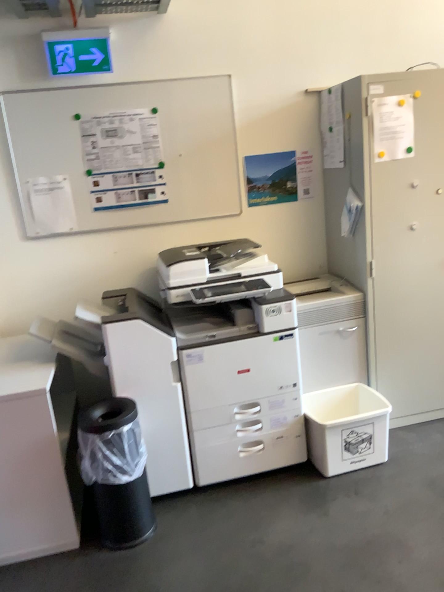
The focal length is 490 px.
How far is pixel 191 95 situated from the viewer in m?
2.66

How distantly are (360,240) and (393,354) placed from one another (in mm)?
685

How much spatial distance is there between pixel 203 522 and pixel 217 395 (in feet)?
1.86

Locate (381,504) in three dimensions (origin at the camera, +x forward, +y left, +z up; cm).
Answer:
(222, -73, -97)

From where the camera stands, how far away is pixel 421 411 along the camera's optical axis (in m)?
2.84

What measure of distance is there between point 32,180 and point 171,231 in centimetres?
78

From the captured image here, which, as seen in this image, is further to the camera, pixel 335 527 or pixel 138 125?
pixel 138 125

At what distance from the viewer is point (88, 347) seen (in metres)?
2.41

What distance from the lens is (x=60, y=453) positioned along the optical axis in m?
2.34

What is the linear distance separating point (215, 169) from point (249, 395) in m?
1.27

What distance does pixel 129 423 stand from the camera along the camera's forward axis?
2.08m

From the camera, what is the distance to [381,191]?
8.22ft

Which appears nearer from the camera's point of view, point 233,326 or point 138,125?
point 233,326

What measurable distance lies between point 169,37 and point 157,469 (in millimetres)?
2194

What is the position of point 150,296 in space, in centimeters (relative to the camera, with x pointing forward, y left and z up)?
(274, 39, -4)

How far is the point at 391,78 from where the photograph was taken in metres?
2.37

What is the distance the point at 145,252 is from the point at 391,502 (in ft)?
5.84

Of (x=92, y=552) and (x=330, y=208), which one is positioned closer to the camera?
(x=92, y=552)

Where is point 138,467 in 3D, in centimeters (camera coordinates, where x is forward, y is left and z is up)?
(218, 36, -79)

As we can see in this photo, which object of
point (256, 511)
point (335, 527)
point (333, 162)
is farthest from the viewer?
point (333, 162)

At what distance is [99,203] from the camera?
2676mm

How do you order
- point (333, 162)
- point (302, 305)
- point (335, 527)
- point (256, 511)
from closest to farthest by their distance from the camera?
point (335, 527) → point (256, 511) → point (302, 305) → point (333, 162)

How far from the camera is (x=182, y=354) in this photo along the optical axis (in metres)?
2.25
